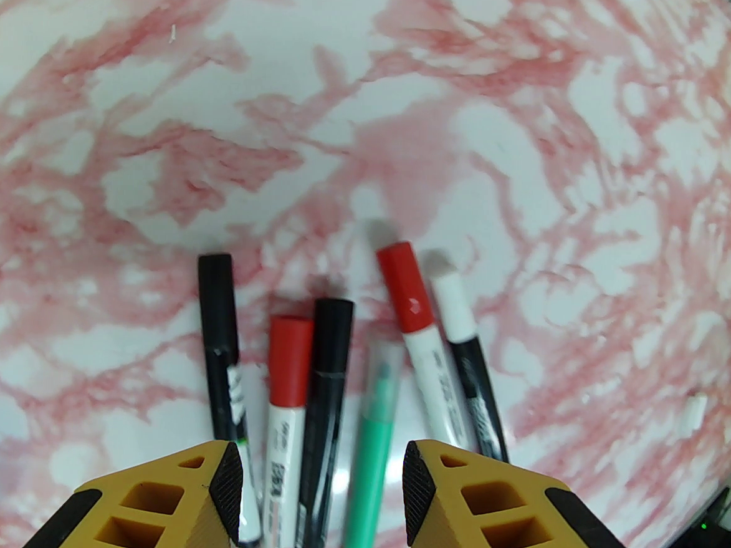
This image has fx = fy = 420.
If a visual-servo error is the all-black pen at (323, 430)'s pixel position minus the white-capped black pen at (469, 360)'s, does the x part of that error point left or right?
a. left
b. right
a
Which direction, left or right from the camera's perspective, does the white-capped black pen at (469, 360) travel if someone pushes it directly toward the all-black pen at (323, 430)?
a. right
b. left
b
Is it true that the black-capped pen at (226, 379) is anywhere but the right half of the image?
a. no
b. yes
b
